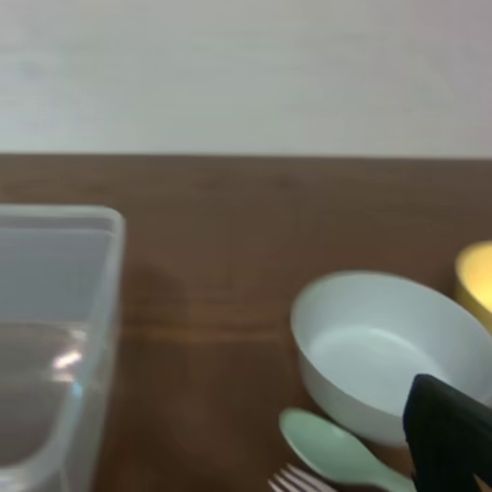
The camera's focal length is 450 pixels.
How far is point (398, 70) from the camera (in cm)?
52.4
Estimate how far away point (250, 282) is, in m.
0.386
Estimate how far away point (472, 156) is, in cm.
58.1
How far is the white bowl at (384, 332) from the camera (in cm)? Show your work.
Actual size ≈ 11.7 cm
Opposite edges: (307, 386), (468, 314)
Size in the image = √((468 - 307)² + (386 - 314)²) = 176 px
Depth = focal length × actual size / size in the image = 450 × 11.7 / 176 = 29.9 cm
